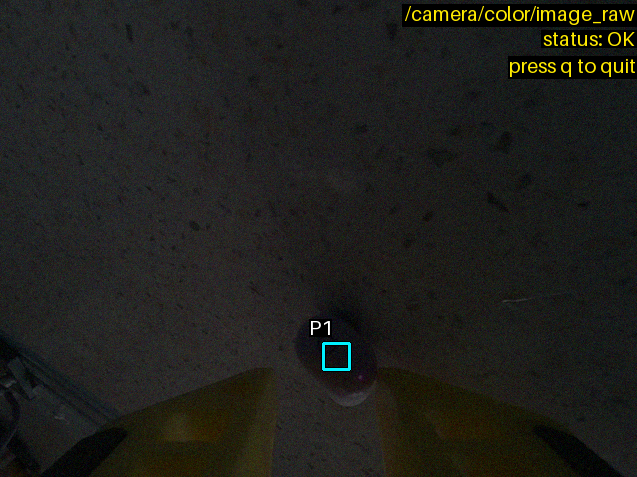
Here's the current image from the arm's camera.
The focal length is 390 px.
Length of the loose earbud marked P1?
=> 0.022 m
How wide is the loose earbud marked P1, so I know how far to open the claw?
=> 0.015 m
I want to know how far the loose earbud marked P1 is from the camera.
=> 0.091 m
